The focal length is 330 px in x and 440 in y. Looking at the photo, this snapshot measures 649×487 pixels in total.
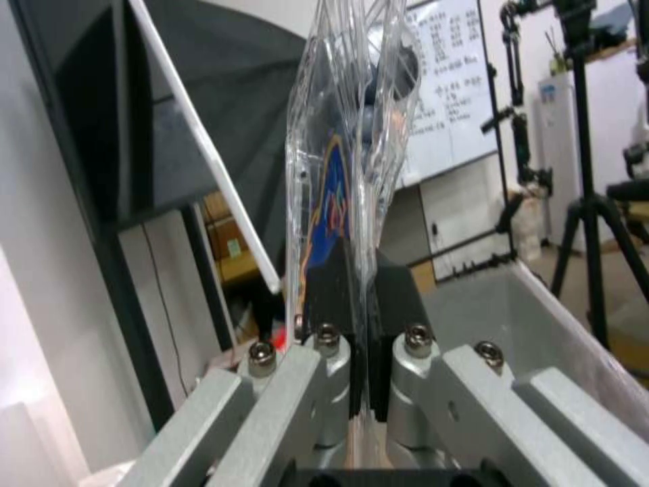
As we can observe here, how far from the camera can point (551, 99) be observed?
222.4 centimetres

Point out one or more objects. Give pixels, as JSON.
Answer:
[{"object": "container", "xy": [352, 134]}]

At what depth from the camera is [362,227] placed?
0.430 feet

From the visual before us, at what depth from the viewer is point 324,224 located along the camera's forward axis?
0.154 m

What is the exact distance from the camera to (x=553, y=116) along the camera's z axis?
222.8 cm

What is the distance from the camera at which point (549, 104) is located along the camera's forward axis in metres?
2.233

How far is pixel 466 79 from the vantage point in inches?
87.10
